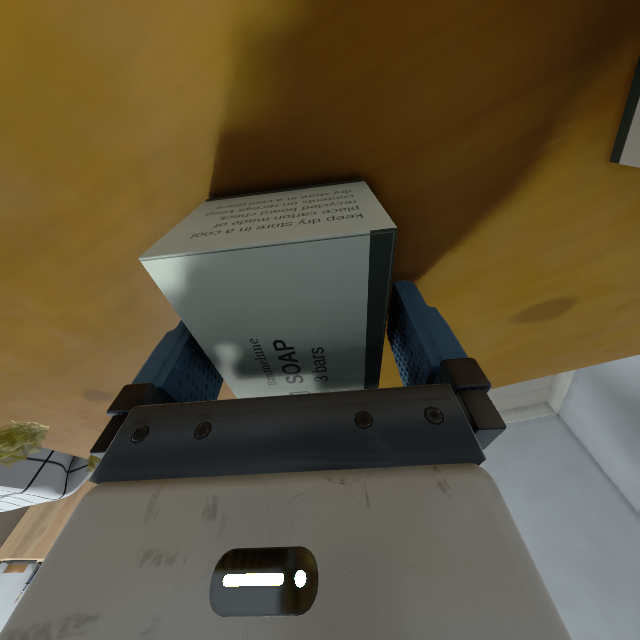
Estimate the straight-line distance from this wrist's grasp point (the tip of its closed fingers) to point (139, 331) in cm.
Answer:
13.2

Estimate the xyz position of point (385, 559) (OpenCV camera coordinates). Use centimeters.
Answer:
(1.2, 4.2, 4.1)

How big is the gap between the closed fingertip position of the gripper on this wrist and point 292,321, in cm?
4.6

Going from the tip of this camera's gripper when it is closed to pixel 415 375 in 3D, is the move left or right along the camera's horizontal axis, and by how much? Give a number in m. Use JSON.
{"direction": "right", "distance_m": 0.047}

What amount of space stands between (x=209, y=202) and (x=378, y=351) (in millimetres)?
101

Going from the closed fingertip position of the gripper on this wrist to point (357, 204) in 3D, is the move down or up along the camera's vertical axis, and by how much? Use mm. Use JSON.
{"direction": "up", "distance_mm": 39}

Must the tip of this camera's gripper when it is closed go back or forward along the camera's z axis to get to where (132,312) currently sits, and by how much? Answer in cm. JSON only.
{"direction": "forward", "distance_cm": 2.7}

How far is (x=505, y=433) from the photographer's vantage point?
6.013ft

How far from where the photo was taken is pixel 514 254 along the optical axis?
134mm

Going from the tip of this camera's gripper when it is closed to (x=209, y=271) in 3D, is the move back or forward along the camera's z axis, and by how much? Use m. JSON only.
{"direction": "back", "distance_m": 0.061}

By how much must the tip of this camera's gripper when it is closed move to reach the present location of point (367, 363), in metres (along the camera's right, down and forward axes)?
(0.030, 0.021, -0.028)

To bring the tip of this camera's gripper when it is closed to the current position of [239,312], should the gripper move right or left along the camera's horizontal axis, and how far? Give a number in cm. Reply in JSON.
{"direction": "left", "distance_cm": 2.0}

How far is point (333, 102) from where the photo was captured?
8.9 cm

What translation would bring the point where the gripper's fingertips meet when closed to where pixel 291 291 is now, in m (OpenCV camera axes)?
(-0.001, -0.008, -0.055)

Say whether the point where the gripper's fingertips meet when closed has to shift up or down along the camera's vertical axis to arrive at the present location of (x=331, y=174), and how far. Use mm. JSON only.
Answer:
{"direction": "up", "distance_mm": 65}

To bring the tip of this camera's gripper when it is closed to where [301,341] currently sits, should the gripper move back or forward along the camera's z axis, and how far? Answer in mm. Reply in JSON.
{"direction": "back", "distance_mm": 39}

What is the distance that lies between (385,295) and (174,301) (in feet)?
0.234

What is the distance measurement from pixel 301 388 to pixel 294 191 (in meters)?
0.093

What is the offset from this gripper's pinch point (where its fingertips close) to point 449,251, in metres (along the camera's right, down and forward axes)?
(0.083, -0.038, 0.001)

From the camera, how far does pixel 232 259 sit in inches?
2.66
